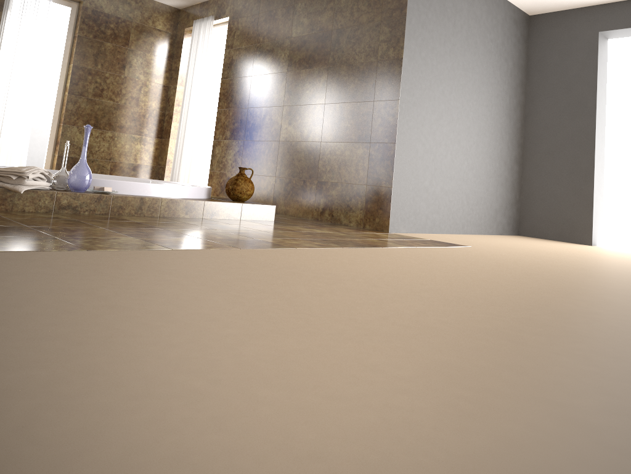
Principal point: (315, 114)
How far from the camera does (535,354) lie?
113 cm

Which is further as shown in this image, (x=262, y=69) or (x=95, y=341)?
(x=262, y=69)

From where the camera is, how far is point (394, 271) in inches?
84.2

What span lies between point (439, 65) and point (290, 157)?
166cm

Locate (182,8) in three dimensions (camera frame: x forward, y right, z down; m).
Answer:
(7.24, -1.81, -1.43)

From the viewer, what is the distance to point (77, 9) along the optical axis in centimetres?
643

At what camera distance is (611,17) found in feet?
18.1

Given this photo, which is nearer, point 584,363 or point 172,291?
point 584,363

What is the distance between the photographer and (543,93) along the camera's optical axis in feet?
19.3

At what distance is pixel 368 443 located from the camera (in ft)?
2.14

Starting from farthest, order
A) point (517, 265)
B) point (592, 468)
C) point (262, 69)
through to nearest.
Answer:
point (262, 69)
point (517, 265)
point (592, 468)

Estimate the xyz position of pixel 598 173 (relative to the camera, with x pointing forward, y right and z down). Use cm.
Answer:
(547, 291, 61)

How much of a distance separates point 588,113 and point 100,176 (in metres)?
4.92

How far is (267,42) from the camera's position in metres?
5.76

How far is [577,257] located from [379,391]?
347 cm

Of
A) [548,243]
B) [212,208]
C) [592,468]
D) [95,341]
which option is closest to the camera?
[592,468]

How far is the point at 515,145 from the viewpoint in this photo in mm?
5817

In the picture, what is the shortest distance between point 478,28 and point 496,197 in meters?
1.74

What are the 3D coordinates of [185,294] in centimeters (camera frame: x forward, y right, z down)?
(135, -33, 46)

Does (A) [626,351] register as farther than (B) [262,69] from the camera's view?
No

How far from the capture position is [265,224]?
147 inches

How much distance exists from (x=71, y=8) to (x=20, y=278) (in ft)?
18.8

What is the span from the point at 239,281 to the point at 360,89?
324 cm
